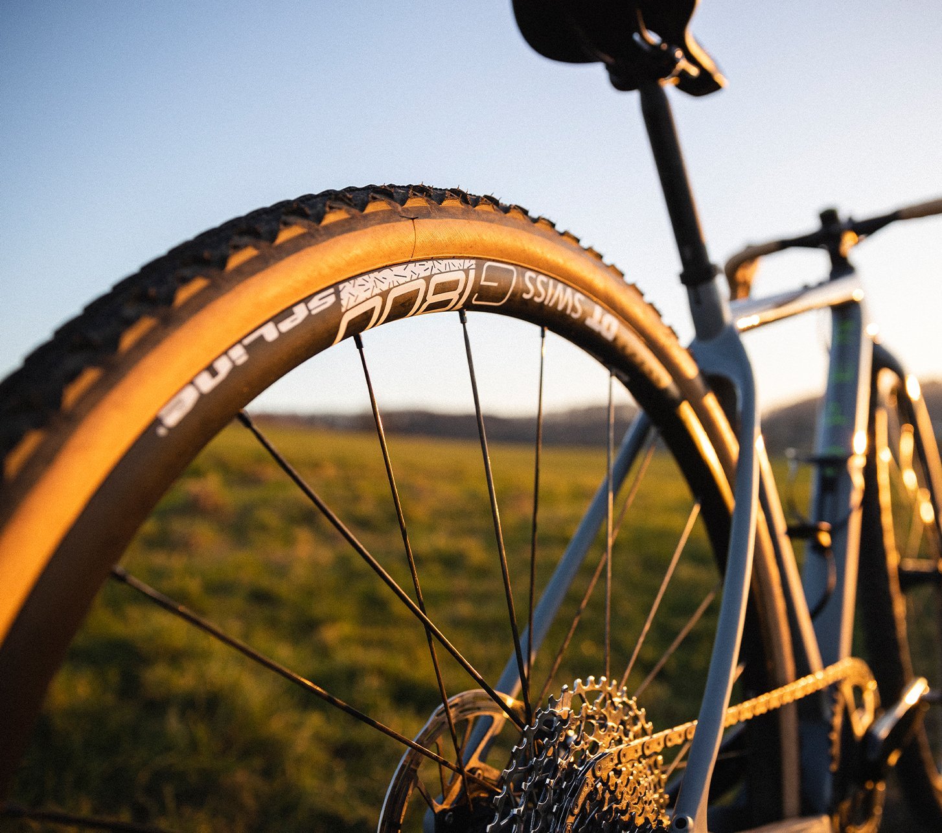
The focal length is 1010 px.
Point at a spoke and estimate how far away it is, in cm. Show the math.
Position in the image: (410, 551)
Edges: (357, 336), (466, 793)
Span in pixels = sqrt((466 - 357)^2 + (793 - 336)^2) = 470 px
True span: about 25.7 cm
Distance = focal length * true span / span in pixels = 1010 * 25.7 / 470 = 55.2 cm
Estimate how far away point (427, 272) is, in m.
0.558
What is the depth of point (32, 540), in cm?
42.8
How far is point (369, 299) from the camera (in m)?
0.532
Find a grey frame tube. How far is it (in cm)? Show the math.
Position in the image: (576, 550)
Edges: (503, 691), (644, 413)
Span in pixels = sqrt((644 - 503)^2 + (691 - 413)^2) = 312 px
True span: about 23.2 cm
Distance = focal length * true span / span in pixels = 1010 * 23.2 / 312 = 75.1 cm
